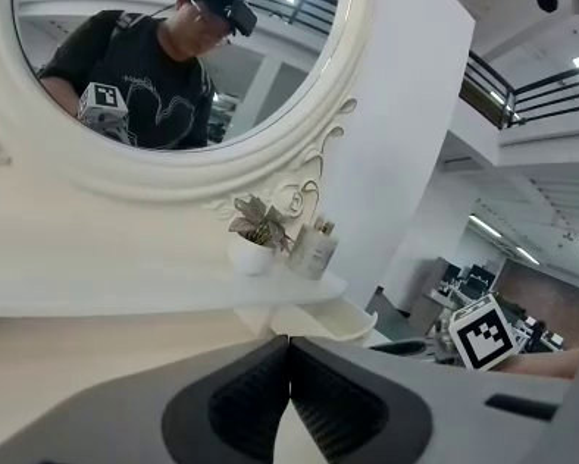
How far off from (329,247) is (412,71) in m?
0.640

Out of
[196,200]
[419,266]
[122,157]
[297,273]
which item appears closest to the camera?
[122,157]

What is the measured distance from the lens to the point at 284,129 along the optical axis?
0.986 ft

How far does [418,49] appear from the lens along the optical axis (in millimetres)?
534

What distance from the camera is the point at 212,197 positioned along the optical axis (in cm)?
26.5

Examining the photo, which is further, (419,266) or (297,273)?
(419,266)

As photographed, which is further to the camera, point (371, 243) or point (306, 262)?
point (371, 243)

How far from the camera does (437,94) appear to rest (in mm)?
606

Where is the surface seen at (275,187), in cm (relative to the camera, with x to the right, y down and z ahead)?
(-2.2, -7.0, 34.2)

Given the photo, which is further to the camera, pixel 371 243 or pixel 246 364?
pixel 371 243

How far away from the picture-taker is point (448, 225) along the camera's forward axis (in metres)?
3.421

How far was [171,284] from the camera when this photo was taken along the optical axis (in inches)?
7.42

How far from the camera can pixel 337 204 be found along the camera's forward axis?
578 mm

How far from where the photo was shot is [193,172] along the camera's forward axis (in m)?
0.230

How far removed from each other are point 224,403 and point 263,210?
22.8 cm

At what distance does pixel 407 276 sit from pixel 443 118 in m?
3.470

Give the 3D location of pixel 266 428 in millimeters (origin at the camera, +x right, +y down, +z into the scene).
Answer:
(-9, 86, 78)

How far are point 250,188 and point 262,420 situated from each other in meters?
0.276

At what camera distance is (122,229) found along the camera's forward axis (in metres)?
0.203

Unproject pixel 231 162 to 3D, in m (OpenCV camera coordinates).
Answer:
(-0.071, -0.086, 0.258)

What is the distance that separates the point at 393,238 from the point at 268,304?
605 millimetres

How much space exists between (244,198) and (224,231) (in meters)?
0.056

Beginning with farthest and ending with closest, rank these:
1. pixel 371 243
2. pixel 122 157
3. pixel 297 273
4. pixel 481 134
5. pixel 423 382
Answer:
pixel 481 134 > pixel 371 243 > pixel 297 273 > pixel 122 157 > pixel 423 382
